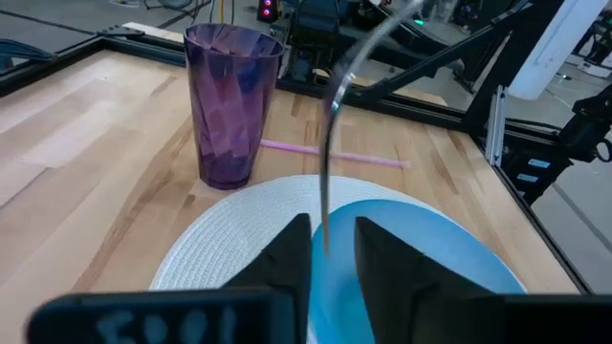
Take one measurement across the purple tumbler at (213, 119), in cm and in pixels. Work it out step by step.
True span ≈ 16.3 cm
Endpoints: (199, 176), (238, 26)
Apparent span = √((238 - 199)² + (176 - 26)²) = 155 px
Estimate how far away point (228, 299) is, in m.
0.04
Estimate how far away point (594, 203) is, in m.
2.17
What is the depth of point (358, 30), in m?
0.86
